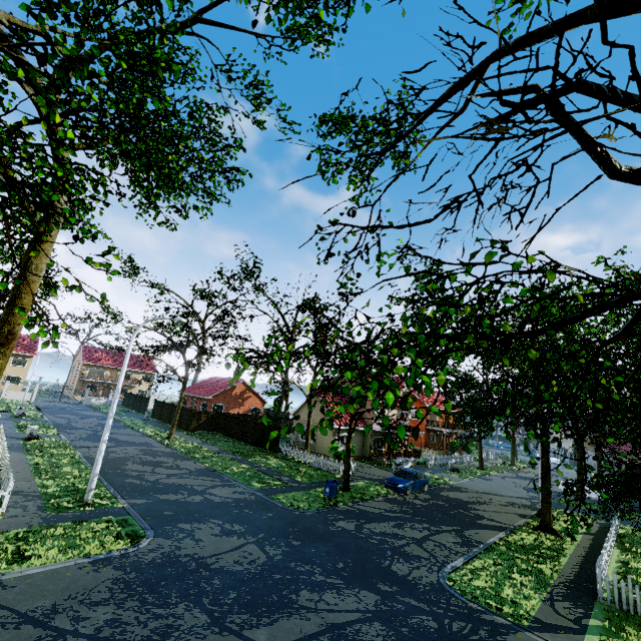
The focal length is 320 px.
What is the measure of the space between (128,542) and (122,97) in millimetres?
16819

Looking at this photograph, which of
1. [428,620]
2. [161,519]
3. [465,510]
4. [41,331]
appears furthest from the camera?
[465,510]

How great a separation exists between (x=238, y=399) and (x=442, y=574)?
42.9 metres

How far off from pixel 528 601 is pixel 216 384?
48100mm

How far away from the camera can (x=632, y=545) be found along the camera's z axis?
59.1ft

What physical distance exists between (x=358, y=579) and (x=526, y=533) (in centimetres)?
1266

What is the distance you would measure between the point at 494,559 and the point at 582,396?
32.4ft

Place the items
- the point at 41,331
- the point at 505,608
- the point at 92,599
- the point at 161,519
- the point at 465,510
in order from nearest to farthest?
the point at 41,331 < the point at 92,599 < the point at 505,608 < the point at 161,519 < the point at 465,510

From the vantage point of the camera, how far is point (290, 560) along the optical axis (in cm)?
1160

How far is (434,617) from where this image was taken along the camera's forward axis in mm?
9453

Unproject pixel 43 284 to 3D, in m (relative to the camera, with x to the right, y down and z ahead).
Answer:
(-5.40, -0.69, 6.25)

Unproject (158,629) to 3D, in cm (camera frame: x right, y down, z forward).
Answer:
(-383, 732, 759)

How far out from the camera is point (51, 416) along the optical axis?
36.0 m

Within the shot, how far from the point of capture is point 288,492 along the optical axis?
772 inches

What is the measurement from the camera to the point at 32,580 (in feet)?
28.5

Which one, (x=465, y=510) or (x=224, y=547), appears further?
(x=465, y=510)

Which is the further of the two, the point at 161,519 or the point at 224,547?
the point at 161,519

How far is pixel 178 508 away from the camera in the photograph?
14.9 metres

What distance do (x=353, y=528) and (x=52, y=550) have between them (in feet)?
38.2

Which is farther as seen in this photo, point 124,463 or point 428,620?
point 124,463

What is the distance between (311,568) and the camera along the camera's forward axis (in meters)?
11.2

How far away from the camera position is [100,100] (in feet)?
44.1

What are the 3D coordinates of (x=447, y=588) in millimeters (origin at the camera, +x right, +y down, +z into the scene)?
(4404, 9313, 11141)
